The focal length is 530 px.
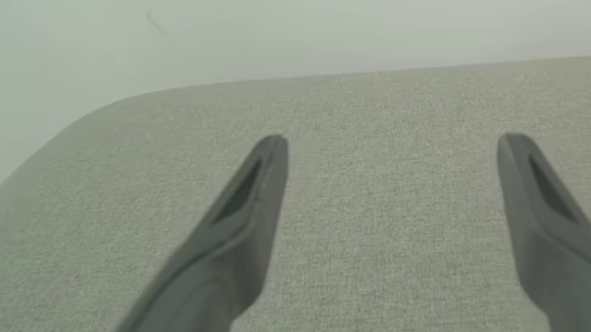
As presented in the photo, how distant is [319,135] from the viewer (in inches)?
15.25

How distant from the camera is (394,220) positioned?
0.954 feet

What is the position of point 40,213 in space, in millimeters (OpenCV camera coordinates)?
(-171, 32, 388)

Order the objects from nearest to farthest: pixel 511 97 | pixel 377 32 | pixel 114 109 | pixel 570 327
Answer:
1. pixel 570 327
2. pixel 511 97
3. pixel 114 109
4. pixel 377 32

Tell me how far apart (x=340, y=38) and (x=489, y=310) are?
0.467 metres

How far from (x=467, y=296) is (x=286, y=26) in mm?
476

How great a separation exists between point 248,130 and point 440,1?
1.050 feet

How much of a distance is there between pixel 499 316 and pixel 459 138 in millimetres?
146

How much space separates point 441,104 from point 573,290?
0.341 meters

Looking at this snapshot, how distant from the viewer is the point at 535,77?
16.14 inches

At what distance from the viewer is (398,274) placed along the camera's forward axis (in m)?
0.261

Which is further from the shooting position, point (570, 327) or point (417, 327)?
point (417, 327)

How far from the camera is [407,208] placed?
11.70 inches

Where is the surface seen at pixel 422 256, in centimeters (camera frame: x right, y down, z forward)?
(6.6, 4.7, 26.6)

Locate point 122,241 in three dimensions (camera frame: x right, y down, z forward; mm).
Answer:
(-101, 45, 334)

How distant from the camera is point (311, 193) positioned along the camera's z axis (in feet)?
1.079

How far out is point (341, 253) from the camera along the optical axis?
0.280 meters

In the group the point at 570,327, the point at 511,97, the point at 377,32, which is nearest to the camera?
the point at 570,327

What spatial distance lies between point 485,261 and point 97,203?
0.849 ft

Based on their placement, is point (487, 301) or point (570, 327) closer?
point (570, 327)

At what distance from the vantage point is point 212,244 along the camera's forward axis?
0.084m

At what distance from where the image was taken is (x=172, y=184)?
1.224 feet
